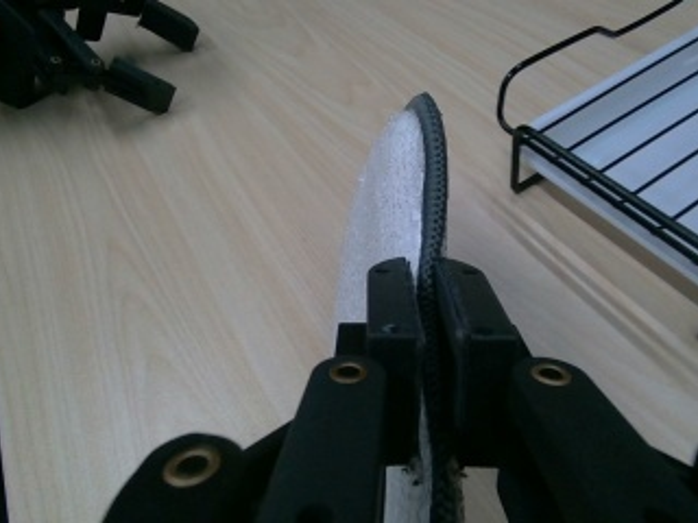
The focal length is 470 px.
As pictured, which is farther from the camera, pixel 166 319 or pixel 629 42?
pixel 629 42

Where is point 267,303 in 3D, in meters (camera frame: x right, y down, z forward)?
(-0.038, 0.020, 0.226)

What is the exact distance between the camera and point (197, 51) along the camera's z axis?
1.268ft

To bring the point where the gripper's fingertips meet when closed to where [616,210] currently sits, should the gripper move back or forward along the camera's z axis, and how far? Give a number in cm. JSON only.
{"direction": "forward", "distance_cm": 7.5}

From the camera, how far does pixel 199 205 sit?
0.276m

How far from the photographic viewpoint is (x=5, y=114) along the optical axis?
15.14 inches

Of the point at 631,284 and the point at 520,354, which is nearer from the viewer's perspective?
the point at 520,354

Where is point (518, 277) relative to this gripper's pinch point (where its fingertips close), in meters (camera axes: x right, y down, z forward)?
(0.061, -0.001, 0.096)

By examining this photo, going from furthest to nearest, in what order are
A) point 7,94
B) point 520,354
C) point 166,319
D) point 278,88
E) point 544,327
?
1. point 7,94
2. point 278,88
3. point 166,319
4. point 544,327
5. point 520,354

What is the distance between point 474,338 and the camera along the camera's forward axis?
7.3 cm

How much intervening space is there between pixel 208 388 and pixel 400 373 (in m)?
0.151

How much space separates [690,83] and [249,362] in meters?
0.278

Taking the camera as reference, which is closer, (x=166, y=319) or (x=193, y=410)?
(x=193, y=410)

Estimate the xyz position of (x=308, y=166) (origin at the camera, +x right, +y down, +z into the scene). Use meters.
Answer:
(-0.023, -0.055, 0.278)

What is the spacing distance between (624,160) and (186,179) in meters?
0.246

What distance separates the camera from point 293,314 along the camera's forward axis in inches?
8.65

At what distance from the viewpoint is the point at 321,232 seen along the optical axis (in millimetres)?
246

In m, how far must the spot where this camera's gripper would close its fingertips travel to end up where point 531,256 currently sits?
0.123

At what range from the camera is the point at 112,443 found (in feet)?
0.656

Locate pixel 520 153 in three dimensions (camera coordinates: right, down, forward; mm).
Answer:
(80, -50, 217)

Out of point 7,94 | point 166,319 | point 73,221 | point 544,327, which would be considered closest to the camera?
point 544,327

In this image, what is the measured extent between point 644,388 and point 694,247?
2.18 inches

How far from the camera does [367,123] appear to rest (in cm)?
29.1

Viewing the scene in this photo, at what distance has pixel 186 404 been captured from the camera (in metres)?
0.204

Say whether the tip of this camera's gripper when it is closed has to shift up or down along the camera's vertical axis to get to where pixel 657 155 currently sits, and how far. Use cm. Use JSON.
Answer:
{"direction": "up", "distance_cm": 6.2}

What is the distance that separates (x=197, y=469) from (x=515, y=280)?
0.578 ft

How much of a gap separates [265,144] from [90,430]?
0.594 feet
